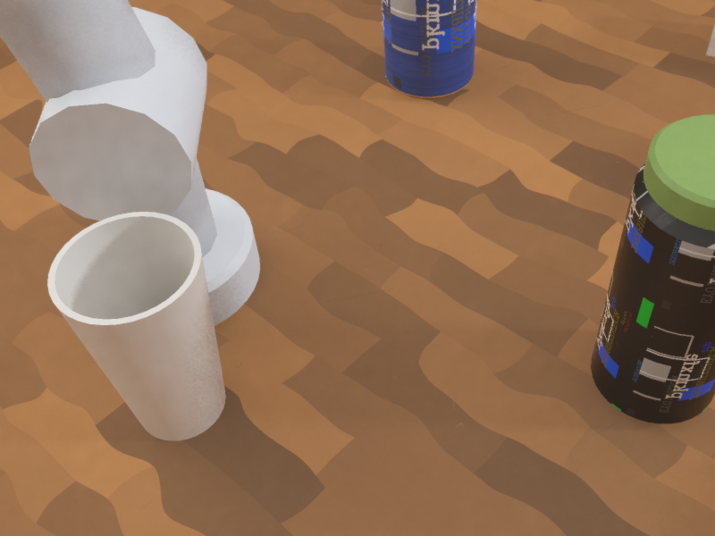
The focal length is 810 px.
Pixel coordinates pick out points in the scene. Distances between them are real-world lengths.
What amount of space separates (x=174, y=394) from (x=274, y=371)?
0.073 meters

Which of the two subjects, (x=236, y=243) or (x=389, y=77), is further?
(x=389, y=77)

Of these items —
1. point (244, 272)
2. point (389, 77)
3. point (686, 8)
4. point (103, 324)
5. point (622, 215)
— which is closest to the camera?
point (103, 324)

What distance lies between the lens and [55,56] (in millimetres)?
344

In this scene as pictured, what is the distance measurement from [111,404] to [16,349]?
7.4 cm

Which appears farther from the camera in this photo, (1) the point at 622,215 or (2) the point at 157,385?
(1) the point at 622,215

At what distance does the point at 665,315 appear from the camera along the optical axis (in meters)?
0.342

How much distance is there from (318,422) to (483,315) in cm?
11.2

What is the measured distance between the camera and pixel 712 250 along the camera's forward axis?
1.008ft

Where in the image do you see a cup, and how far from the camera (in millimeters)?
[153, 342], 345 millimeters

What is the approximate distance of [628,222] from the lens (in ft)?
1.113

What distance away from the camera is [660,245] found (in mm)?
320

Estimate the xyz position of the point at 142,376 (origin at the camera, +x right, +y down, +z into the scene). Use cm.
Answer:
(-9.6, 4.8, 36.3)

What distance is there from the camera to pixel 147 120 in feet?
1.166

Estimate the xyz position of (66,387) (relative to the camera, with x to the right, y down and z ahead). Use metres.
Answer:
(-0.159, 0.065, 0.443)

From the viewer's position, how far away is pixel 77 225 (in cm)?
53.0

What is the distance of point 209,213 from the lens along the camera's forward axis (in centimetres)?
45.0

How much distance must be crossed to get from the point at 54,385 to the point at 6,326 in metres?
0.059
